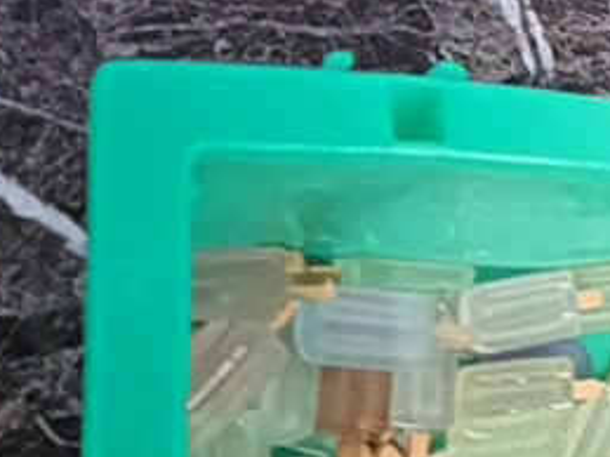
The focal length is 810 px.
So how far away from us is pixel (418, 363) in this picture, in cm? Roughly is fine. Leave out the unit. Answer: 16
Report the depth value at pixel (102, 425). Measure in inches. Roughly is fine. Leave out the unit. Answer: 3
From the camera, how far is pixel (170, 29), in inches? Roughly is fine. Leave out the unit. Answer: 6
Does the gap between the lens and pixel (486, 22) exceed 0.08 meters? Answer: yep
